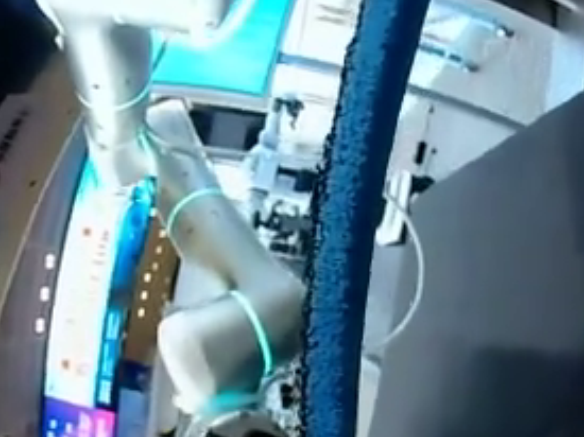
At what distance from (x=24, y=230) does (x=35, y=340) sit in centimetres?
195.5

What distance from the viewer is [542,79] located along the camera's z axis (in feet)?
6.16

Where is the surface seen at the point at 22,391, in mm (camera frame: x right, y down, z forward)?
(-4371, 2439, 5813)

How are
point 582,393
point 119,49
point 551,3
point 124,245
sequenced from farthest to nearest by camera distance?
point 124,245 → point 551,3 → point 119,49 → point 582,393

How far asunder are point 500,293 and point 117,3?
537 millimetres

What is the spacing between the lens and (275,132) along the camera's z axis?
3.15 metres

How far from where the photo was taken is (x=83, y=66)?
0.42 m

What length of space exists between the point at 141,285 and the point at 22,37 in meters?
4.24

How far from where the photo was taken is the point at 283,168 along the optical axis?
10.466 ft

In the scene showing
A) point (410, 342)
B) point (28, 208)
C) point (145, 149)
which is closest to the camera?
point (145, 149)

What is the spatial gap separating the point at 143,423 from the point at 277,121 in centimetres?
532.7

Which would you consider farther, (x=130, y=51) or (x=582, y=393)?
(x=130, y=51)

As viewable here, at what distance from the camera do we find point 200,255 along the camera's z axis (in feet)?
1.80

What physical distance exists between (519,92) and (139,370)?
6288mm

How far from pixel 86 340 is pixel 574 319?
23.763 ft

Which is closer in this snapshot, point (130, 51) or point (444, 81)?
point (130, 51)

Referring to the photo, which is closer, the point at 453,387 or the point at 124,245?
the point at 453,387

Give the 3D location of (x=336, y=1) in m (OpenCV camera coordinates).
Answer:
(0.302, -1.762, 3.290)

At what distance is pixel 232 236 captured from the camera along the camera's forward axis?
0.54 meters

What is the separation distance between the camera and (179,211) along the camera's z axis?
571mm

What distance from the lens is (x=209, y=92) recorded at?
1487mm

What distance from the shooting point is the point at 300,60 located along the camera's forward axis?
153.6 cm

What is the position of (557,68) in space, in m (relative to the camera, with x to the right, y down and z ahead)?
(1.123, -0.727, 1.666)
